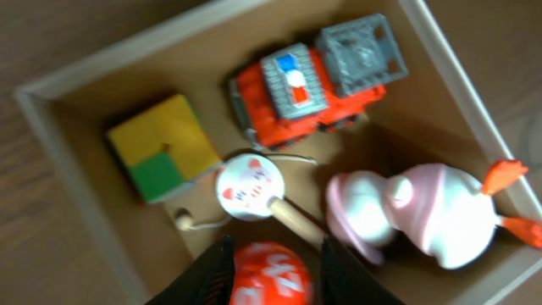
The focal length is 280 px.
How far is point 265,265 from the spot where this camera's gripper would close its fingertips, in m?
0.062

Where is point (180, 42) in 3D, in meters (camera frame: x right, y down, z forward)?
(-0.044, -0.053, 0.132)

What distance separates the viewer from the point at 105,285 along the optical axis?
199mm

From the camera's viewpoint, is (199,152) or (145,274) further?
(199,152)

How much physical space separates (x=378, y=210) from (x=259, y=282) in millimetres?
81

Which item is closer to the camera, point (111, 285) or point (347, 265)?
point (347, 265)

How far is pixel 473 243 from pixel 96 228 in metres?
0.179

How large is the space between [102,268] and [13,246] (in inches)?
2.43

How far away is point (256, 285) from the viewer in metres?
0.142

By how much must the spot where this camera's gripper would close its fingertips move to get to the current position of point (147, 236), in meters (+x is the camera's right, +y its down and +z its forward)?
(-0.066, 0.011, 0.051)

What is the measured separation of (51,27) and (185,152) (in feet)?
0.538

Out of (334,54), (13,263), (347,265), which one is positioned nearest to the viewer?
(347,265)

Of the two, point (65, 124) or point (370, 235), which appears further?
point (370, 235)

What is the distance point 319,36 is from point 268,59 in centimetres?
3.1

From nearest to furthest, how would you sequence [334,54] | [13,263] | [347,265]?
[347,265], [334,54], [13,263]

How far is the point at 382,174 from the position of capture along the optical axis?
0.745 feet

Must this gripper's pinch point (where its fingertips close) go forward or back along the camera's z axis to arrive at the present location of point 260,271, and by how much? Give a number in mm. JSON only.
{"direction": "forward", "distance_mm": 52}

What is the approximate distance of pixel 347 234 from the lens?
168 mm

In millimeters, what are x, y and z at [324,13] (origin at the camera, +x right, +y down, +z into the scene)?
(36, -97, 189)

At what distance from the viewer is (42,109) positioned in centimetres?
11.5

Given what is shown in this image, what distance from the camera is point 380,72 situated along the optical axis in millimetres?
155

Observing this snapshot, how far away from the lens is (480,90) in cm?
25.6

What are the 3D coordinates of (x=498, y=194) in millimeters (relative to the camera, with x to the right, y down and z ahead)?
(120, 22, 145)

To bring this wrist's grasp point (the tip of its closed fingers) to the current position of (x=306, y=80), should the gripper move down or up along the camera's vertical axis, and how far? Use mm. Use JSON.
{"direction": "up", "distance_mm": 73}

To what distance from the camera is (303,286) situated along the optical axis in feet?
0.501

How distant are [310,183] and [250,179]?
0.054 meters

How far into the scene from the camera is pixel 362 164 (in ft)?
0.740
